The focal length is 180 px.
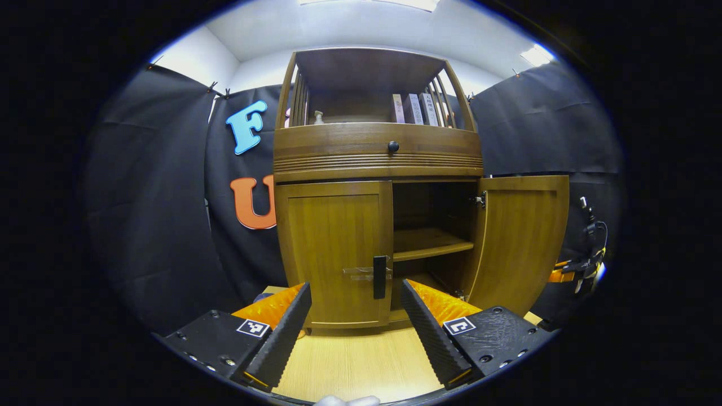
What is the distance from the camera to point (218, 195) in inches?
28.25

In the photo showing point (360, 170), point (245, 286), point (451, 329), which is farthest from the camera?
point (245, 286)

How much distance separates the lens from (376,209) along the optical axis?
0.388 m

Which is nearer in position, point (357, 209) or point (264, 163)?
point (357, 209)

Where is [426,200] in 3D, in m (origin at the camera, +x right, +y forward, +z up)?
(0.288, 0.742, 0.023)

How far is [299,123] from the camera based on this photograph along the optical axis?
1.812ft

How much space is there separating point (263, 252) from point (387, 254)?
2.273 feet

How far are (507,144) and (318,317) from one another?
1317 mm

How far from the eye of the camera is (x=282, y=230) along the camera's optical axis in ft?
1.215

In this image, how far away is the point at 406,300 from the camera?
0.417 ft

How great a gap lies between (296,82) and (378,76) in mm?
338

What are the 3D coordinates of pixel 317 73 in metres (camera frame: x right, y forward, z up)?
(-0.164, 0.517, 0.590)

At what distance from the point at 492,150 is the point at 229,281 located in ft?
6.032

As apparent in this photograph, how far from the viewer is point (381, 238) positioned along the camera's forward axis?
1.306 feet

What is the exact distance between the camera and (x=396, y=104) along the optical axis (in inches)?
23.01

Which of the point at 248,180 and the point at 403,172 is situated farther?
the point at 248,180

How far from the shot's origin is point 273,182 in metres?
0.354

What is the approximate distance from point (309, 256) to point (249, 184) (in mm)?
616

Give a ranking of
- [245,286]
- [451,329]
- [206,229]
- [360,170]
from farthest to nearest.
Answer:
1. [245,286]
2. [206,229]
3. [360,170]
4. [451,329]

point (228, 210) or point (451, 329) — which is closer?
point (451, 329)

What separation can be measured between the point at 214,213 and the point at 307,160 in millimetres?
751

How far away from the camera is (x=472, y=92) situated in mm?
950

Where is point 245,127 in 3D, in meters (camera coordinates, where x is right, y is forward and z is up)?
(-0.606, 0.732, 0.470)
